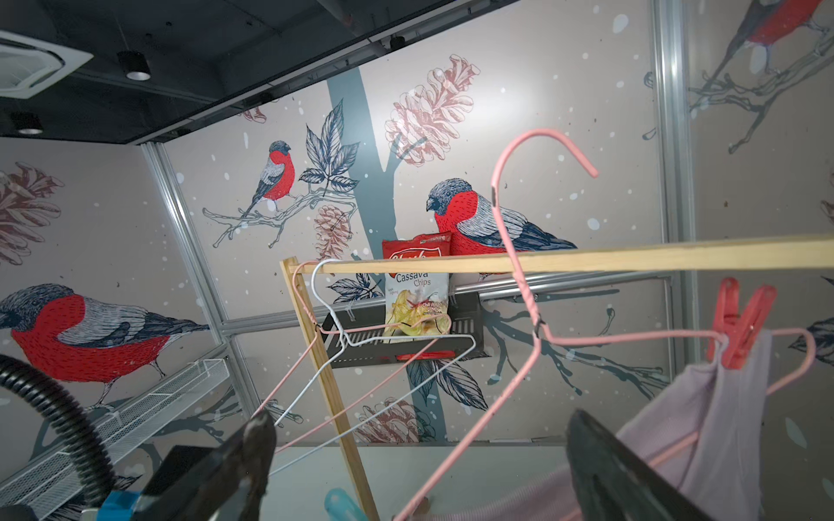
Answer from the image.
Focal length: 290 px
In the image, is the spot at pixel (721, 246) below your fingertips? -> No
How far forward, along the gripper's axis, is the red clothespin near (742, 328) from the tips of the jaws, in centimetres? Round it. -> 9 centimetres
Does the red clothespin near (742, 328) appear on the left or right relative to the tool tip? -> Right
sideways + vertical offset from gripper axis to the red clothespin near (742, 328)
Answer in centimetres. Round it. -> Right 21 centimetres, down 4 centimetres
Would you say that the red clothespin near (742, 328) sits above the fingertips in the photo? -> Yes
